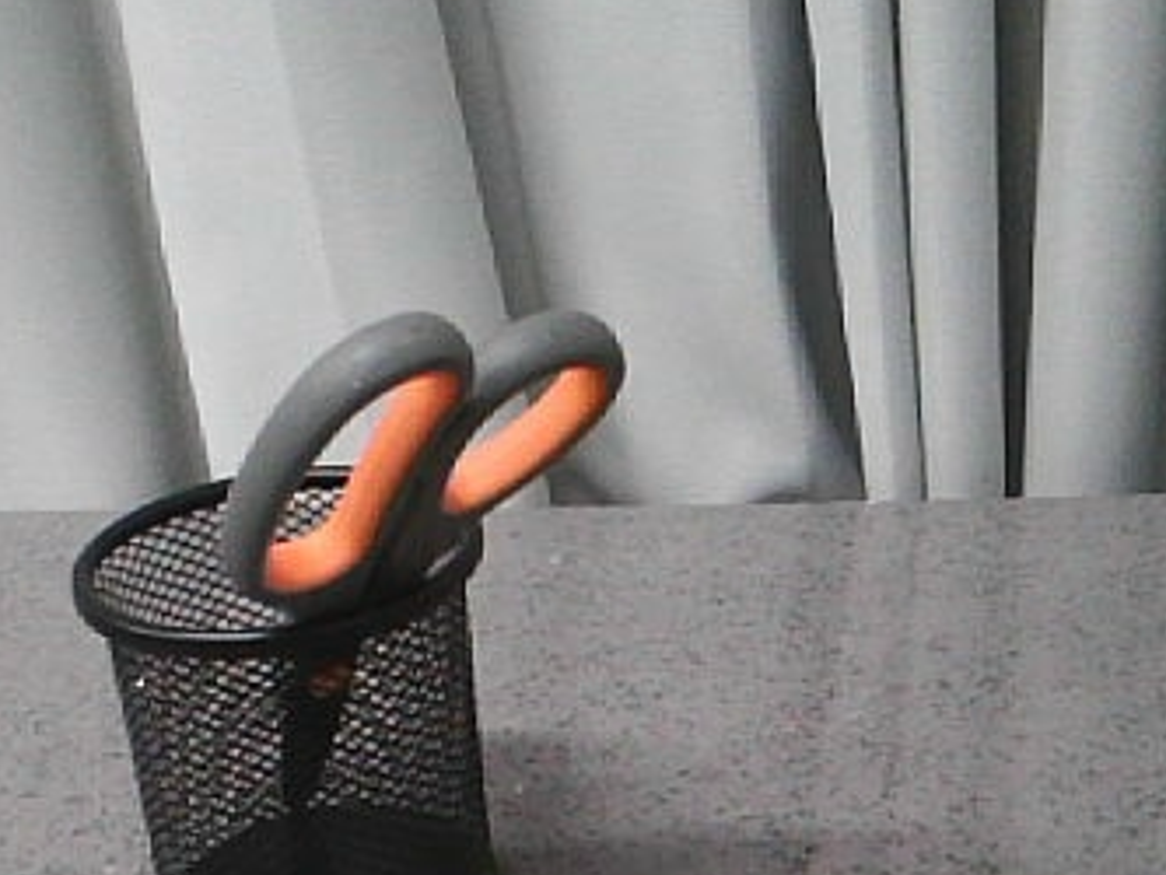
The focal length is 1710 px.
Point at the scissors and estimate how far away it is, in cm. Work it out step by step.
Location: (421, 477)
Edges: (239, 582), (548, 312)
Size in pixels = √((548 - 239)² + (582 - 312)²) = 410 px
Real size ≈ 7.3 cm
Distance from the camera = focal length · real size / size in pixels = 1710 · 7.3 / 410 = 30.4 cm
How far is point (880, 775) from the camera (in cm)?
44.1
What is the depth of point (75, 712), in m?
0.511
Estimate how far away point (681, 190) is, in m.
0.605
